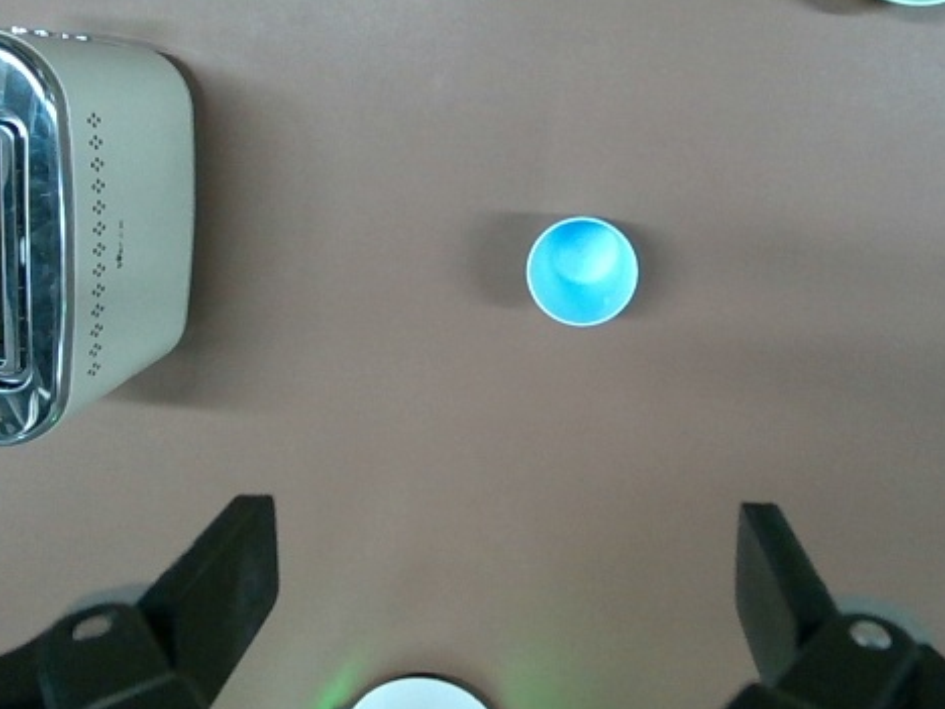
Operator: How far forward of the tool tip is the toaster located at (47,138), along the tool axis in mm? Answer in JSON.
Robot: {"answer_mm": 286}
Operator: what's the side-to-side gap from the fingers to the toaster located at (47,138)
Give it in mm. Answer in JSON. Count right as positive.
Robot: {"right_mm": -280}
